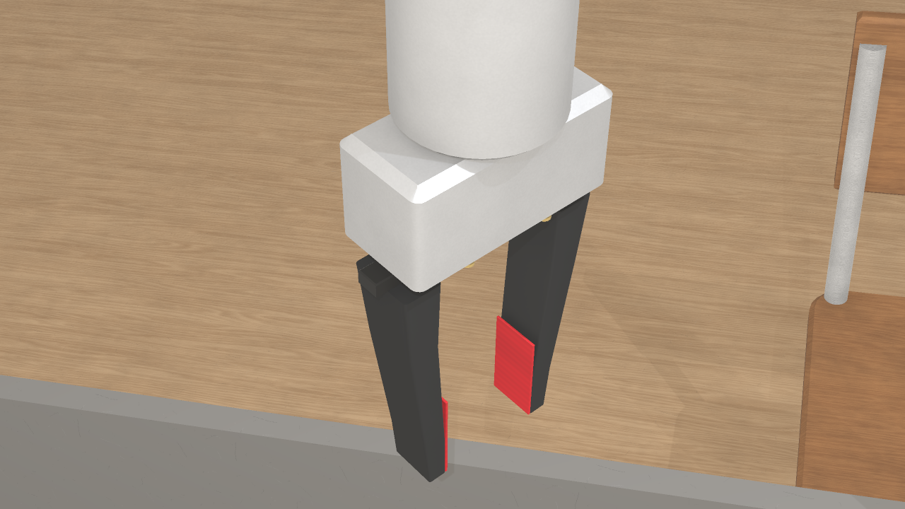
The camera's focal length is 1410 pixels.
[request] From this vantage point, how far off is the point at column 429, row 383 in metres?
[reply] 0.484 m.
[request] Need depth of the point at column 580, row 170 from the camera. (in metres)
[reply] 0.459 m.
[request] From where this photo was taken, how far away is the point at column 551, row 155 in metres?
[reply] 0.443 m.
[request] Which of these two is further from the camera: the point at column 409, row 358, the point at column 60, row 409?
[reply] The point at column 60, row 409.
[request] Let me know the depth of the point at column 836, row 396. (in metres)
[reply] 1.600 m.
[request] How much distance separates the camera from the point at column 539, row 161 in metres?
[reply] 0.440 m.
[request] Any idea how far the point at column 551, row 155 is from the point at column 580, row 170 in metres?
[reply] 0.020 m.
